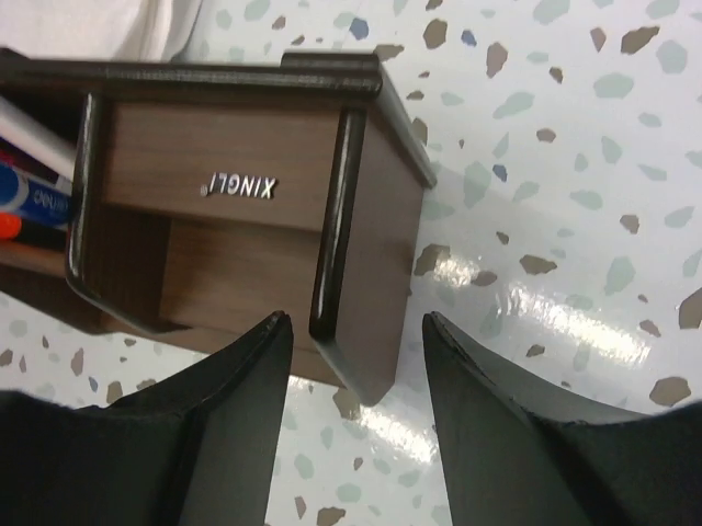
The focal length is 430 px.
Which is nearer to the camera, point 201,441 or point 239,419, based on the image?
point 201,441

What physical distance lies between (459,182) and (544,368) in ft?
0.380

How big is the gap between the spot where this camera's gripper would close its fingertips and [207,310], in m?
0.081

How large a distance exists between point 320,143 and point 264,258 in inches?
2.64

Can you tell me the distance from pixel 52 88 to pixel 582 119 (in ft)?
0.824

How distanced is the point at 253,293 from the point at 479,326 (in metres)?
0.131

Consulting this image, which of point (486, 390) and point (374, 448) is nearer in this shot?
point (486, 390)

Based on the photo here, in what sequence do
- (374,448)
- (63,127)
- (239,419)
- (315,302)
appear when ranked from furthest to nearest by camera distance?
(374,448), (63,127), (315,302), (239,419)

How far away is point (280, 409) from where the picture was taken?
0.127 m

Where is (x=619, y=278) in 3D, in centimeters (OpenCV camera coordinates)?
(13.9, 0.5, 22.9)

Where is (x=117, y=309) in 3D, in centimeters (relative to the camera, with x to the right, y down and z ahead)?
(-10.0, 1.7, 17.8)

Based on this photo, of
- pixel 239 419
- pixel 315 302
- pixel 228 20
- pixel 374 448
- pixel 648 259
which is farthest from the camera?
pixel 228 20

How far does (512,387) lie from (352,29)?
266 mm

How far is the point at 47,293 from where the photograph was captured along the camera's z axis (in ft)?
0.703

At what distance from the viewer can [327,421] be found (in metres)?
0.267

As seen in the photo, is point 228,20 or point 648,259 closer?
point 648,259

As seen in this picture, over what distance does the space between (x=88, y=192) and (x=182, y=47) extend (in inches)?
7.75

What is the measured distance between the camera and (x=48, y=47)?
303 millimetres

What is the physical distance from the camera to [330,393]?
0.268 metres

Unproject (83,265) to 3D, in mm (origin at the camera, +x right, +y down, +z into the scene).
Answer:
(-103, -1, 160)

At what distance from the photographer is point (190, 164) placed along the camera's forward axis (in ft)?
0.494

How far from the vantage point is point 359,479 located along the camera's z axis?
260mm

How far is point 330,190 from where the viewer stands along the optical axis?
133mm

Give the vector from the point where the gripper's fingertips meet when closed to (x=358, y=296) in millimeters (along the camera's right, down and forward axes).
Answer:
(1, -8, 3)

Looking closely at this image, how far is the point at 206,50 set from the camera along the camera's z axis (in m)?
0.306

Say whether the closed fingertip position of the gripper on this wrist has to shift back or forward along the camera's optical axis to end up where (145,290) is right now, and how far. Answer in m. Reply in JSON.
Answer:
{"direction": "forward", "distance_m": 0.042}

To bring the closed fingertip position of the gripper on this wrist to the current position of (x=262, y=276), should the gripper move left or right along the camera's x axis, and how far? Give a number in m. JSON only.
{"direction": "left", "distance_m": 0.041}
